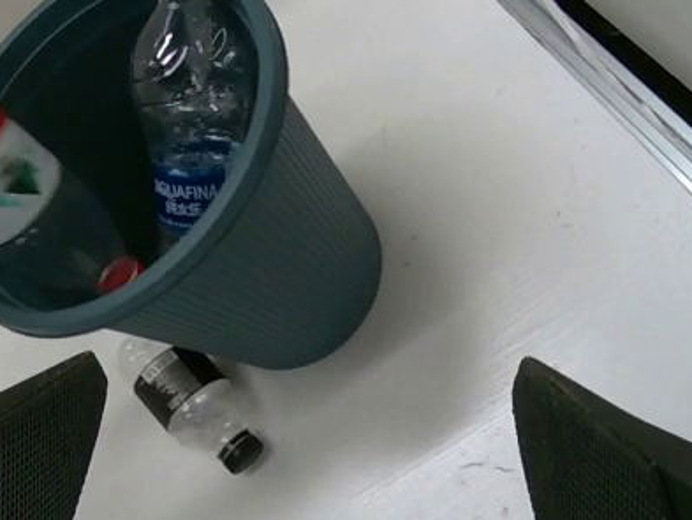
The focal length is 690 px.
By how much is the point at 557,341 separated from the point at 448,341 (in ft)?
0.256

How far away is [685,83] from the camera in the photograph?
55.4 cm

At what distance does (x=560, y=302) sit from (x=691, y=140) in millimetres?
166

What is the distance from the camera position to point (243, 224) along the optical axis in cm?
34.7

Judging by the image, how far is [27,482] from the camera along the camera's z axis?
0.112m

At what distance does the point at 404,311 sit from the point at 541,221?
0.123 meters

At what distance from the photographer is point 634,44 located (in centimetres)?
59.3

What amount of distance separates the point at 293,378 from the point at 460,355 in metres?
0.136

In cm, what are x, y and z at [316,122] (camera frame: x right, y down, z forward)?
(-2.7, -12.4, 63.2)

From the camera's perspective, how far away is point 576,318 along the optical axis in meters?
0.482

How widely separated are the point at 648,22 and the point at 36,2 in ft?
1.857

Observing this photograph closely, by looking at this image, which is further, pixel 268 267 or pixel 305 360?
pixel 305 360

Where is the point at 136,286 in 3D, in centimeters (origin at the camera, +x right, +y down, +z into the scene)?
(-9.8, 1.3, 32.2)

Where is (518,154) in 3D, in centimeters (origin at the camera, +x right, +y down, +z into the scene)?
(13.5, -8.2, 54.4)

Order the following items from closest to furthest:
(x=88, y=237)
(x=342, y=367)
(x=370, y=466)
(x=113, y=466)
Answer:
1. (x=88, y=237)
2. (x=370, y=466)
3. (x=342, y=367)
4. (x=113, y=466)

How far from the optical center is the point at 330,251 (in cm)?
44.9

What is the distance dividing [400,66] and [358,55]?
0.046 metres

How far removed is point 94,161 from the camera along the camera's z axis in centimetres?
48.6

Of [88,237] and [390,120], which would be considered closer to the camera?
[88,237]

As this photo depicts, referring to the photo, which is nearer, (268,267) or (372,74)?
(268,267)

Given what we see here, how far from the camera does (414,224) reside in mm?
557

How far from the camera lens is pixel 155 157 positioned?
0.408m

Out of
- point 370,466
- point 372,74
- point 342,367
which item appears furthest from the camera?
point 372,74
